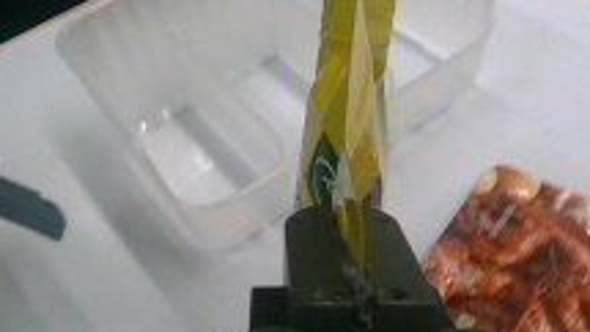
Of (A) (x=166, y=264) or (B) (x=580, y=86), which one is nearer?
(A) (x=166, y=264)

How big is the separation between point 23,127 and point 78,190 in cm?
8.6

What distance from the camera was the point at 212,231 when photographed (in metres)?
0.319

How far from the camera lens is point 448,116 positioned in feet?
1.274

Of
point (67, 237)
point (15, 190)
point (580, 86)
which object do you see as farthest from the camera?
point (580, 86)

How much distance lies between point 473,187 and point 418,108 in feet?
0.197

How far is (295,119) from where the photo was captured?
1.329ft

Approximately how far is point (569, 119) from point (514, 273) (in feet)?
0.423

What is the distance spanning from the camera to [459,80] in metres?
0.379

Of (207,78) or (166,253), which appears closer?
(166,253)

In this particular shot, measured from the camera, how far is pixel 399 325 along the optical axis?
0.076 metres

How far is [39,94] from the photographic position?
0.454 metres

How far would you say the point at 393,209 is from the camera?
0.346 meters

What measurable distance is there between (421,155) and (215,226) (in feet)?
0.452

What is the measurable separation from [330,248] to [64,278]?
28.8cm

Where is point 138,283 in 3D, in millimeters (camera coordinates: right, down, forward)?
(-88, 67, 331)

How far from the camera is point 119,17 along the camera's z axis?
0.364 metres

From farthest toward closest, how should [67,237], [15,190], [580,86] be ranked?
[580,86] → [67,237] → [15,190]

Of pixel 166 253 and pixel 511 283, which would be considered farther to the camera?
pixel 166 253

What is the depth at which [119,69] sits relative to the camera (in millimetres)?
379

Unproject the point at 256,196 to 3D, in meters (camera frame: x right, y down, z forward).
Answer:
(-0.020, 0.016, 0.311)

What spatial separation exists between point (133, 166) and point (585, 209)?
27.3 centimetres

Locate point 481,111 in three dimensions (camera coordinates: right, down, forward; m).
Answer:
(0.119, -0.034, 0.389)
